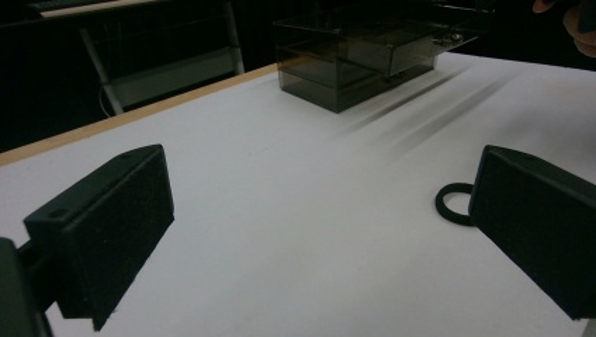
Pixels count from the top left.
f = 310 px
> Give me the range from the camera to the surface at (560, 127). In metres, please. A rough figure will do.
0.34 metres
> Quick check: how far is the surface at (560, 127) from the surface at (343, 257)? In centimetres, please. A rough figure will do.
31 centimetres
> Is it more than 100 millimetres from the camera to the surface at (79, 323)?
yes
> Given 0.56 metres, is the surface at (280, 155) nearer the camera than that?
yes
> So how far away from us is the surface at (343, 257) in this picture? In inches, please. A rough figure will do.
9 inches
